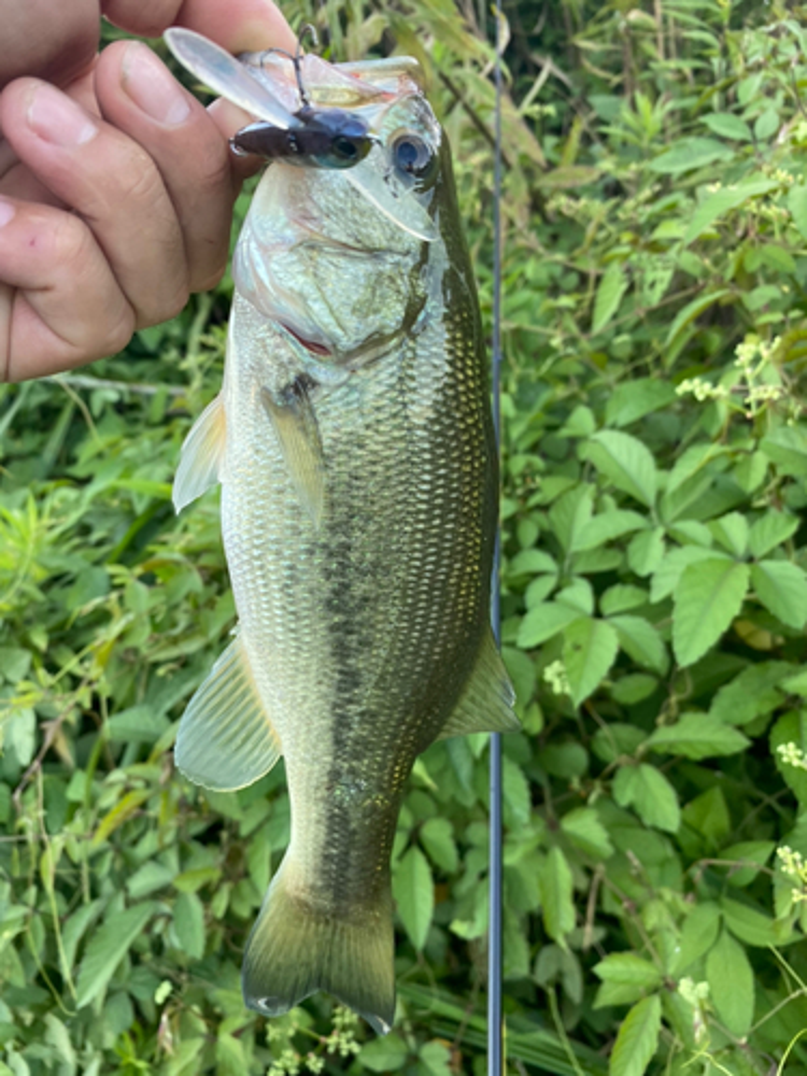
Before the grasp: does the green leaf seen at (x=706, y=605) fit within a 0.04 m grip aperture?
yes

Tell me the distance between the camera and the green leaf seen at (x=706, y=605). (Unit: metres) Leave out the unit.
0.434

